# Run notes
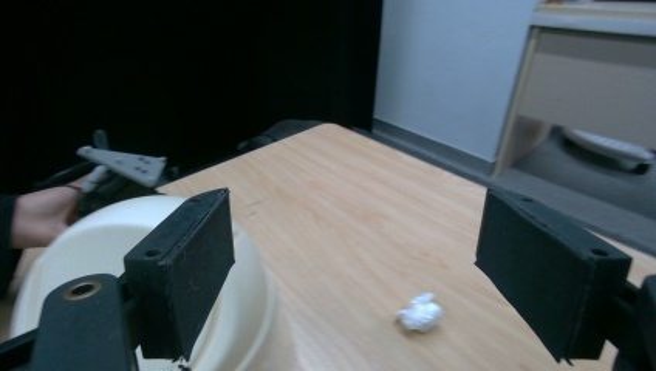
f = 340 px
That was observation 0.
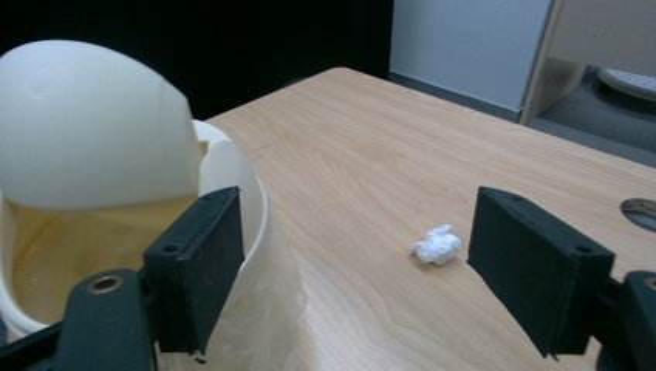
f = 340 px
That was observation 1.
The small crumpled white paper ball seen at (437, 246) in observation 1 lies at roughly twenty-nine centimetres from the camera.
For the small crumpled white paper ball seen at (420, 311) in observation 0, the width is four centimetres.
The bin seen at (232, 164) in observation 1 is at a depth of seventeen centimetres.
